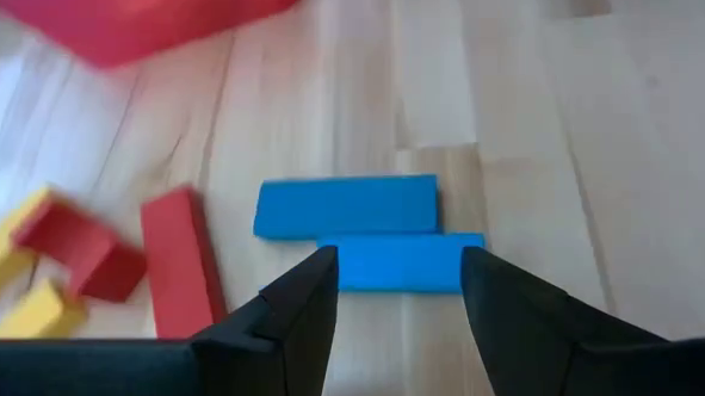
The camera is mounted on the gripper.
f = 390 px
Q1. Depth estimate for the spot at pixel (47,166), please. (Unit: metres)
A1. Approx. 0.262 m

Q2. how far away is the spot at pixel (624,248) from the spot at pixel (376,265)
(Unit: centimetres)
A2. Approx. 11.1 cm

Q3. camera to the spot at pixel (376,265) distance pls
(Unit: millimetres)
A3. Approx. 172 mm

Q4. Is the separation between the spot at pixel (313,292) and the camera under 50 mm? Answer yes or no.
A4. No

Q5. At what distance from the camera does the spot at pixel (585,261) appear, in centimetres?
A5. Approx. 16.7 cm

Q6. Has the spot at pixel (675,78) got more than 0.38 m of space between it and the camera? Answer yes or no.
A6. No

